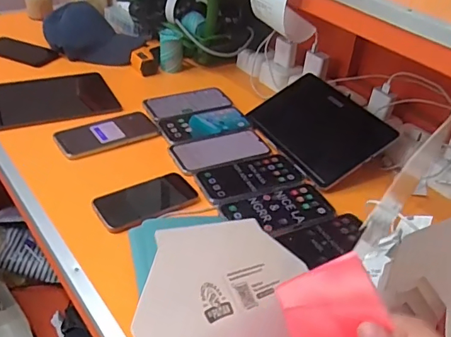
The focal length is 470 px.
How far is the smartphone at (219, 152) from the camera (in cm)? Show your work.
Edge pixels: (174, 160), (263, 142)
True size across the line of sight ~ 16.0 cm
Size in pixels = sqrt((263 - 174)**2 + (160 - 142)**2) = 91 px
Distance = focal length * true size / size in pixels = 470 * 16.0 / 91 = 82.6 cm
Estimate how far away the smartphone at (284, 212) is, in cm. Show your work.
Edge pixels: (228, 219), (322, 195)
True size across the line of sight ~ 14.7 cm
Size in pixels = sqrt((322 - 228)**2 + (219 - 195)**2) = 97 px
Distance = focal length * true size / size in pixels = 470 * 14.7 / 97 = 71.2 cm
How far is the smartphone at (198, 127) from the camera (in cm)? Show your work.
Edge pixels: (162, 132), (245, 118)
True size across the line of sight ~ 15.9 cm
Size in pixels = sqrt((245 - 162)**2 + (132 - 118)**2) = 84 px
Distance = focal length * true size / size in pixels = 470 * 15.9 / 84 = 89.0 cm
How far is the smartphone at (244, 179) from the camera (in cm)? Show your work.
Edge pixels: (202, 189), (294, 166)
True size across the line of sight ~ 15.7 cm
Size in pixels = sqrt((294 - 202)**2 + (189 - 166)**2) = 95 px
Distance = focal length * true size / size in pixels = 470 * 15.7 / 95 = 77.7 cm
